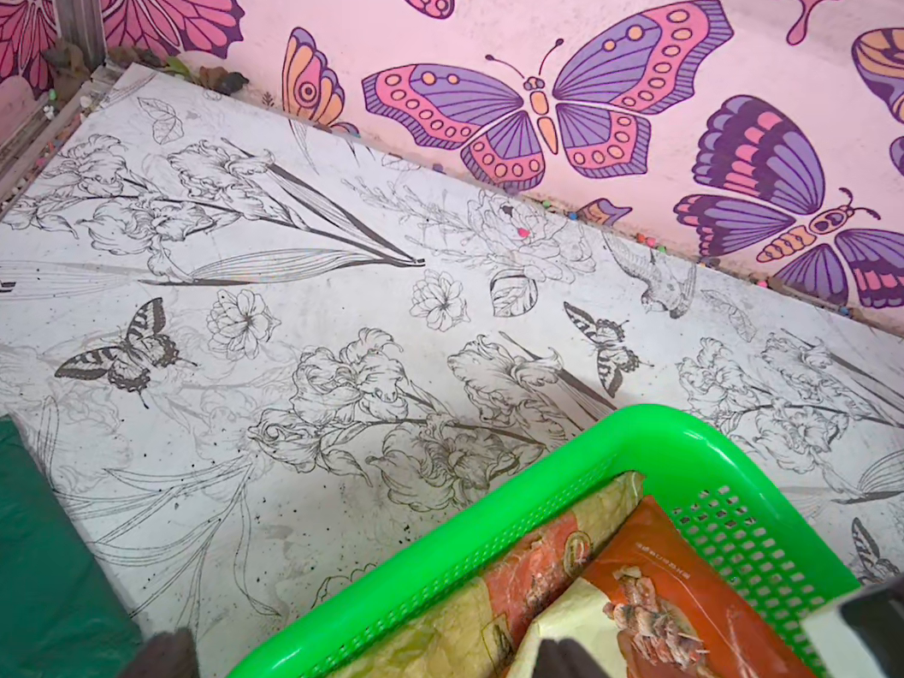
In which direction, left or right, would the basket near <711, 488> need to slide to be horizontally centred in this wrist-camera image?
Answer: left
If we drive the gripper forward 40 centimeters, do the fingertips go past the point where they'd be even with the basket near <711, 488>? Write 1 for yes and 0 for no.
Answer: 1
